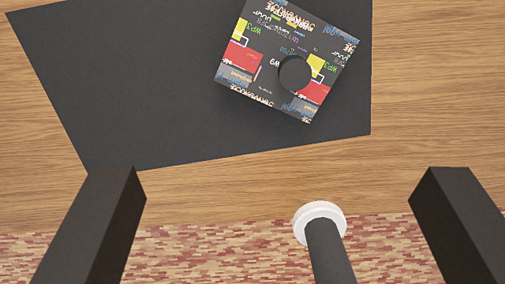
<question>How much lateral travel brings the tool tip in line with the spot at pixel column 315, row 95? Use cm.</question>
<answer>It comes to 6.7cm to the right.</answer>
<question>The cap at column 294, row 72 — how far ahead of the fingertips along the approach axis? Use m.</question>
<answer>0.220m in the pointing direction.</answer>
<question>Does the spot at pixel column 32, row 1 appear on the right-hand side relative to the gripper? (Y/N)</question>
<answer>N.</answer>
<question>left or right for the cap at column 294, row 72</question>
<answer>From what I can see, right.</answer>
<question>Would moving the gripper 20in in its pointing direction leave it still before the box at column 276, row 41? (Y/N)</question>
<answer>N.</answer>
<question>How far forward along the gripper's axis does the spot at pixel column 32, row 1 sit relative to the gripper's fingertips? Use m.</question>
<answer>Close to 0.298m.</answer>
